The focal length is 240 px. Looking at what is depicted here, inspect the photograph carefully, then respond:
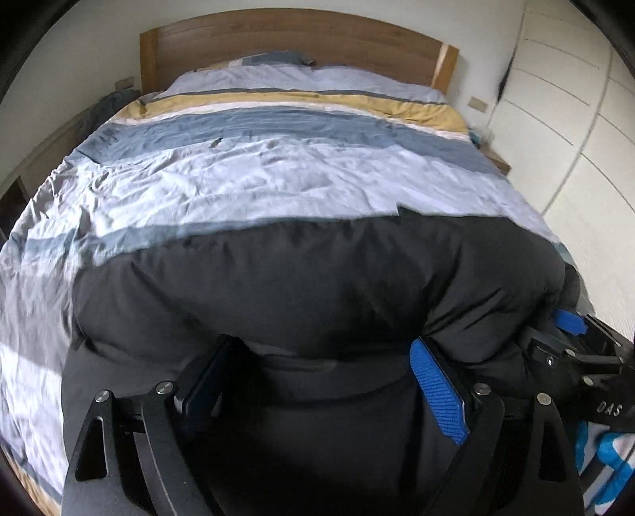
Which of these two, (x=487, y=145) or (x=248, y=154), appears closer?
(x=248, y=154)

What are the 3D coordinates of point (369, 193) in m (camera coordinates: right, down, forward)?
(0.088, -0.146, 0.443)

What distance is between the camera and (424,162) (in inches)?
22.56

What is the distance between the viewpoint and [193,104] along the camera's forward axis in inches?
28.17

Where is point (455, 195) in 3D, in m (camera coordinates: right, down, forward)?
(0.308, -0.174, 0.490)

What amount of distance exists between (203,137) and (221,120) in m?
0.138

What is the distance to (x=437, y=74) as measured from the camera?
977 millimetres

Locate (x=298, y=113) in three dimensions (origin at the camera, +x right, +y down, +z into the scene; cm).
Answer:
(-8.1, -51.6, 68.1)

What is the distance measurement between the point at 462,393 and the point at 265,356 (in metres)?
0.088

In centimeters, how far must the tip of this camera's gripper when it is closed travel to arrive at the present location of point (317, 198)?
32.0

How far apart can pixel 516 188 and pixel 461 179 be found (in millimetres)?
1101

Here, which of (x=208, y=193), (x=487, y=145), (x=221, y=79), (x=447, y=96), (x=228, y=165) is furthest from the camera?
(x=487, y=145)

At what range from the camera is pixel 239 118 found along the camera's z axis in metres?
0.620

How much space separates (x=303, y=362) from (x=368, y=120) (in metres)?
0.869

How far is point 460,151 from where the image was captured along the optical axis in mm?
748

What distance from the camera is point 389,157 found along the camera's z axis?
0.560 m

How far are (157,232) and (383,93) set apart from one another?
107.5 cm

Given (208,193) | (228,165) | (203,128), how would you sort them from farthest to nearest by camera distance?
1. (203,128)
2. (228,165)
3. (208,193)

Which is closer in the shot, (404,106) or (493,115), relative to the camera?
(404,106)

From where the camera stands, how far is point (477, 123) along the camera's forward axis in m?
1.287

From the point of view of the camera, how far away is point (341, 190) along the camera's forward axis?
436 mm

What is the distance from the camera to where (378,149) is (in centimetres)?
58.3

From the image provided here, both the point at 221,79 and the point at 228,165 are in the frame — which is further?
the point at 221,79

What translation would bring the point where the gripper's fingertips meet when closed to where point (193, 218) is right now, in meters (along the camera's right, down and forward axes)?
(-0.205, -0.117, 0.210)

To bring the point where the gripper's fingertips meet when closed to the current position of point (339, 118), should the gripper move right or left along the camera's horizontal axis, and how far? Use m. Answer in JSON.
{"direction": "right", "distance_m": 0.055}

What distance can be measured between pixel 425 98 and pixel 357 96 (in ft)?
1.224
